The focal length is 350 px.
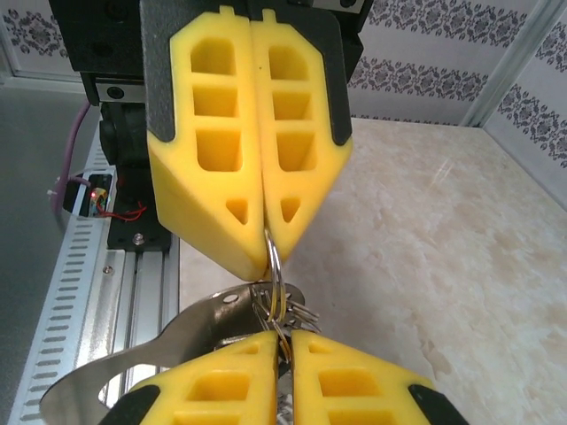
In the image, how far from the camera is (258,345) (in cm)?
8.1

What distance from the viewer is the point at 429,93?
0.826 metres

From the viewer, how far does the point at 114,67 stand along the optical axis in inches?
4.55

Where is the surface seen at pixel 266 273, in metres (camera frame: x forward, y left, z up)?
(0.084, 0.004, -0.014)

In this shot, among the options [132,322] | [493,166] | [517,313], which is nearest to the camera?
[132,322]

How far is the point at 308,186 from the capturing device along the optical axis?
0.085 meters

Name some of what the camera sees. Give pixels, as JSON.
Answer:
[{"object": "keyring", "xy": [281, 305]}]

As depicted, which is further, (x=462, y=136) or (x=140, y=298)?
(x=462, y=136)

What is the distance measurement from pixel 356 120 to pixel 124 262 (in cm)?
54.6

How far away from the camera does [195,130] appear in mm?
79

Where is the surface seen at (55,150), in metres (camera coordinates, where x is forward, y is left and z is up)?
(0.497, 0.329, 0.094)

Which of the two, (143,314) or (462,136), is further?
(462,136)

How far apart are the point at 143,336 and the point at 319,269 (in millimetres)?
216

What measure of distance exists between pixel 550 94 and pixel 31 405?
98.1 cm

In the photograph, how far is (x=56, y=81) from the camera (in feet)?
2.014

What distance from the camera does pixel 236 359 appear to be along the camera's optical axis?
0.074m

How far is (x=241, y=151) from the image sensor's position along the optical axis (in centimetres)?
8.2

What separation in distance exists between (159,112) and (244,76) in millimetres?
22
